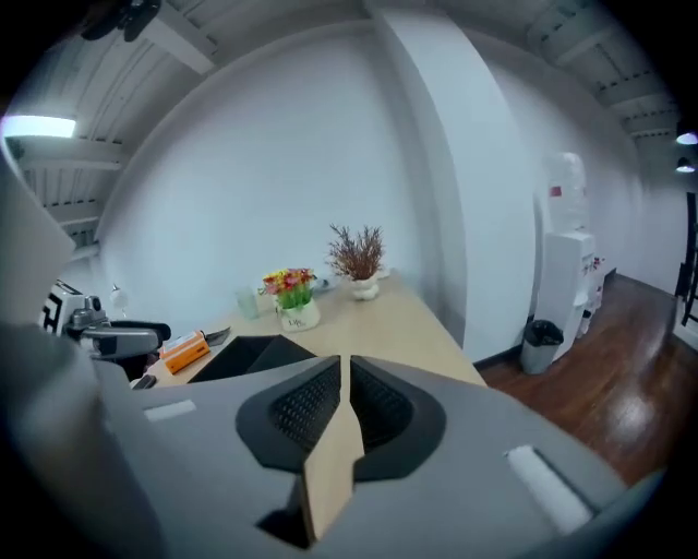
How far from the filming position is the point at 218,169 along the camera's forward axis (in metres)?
0.848

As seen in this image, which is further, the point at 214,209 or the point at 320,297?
the point at 214,209

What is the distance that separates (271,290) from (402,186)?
85.2 cm

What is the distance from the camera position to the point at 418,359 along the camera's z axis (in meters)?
0.282

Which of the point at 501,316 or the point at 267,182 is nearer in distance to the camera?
the point at 501,316

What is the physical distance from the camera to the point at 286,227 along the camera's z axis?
0.944m

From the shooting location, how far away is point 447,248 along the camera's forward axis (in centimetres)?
82.8

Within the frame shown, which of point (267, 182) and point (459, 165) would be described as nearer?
point (459, 165)

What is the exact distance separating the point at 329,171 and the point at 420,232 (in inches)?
24.42

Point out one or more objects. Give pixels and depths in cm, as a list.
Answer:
- box (242, 355): 29.8 cm

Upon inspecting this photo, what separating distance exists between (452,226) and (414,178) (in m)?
0.343

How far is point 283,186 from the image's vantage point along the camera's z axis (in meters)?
0.873

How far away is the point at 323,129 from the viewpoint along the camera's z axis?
762mm

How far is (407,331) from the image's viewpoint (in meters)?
0.376

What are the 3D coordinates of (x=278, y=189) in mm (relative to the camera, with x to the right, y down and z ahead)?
(-426, -525, 879)

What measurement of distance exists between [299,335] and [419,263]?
0.787 m

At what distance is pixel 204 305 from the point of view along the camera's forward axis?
3.779ft

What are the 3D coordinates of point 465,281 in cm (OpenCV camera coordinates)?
(57.2, 2.2, 71.8)
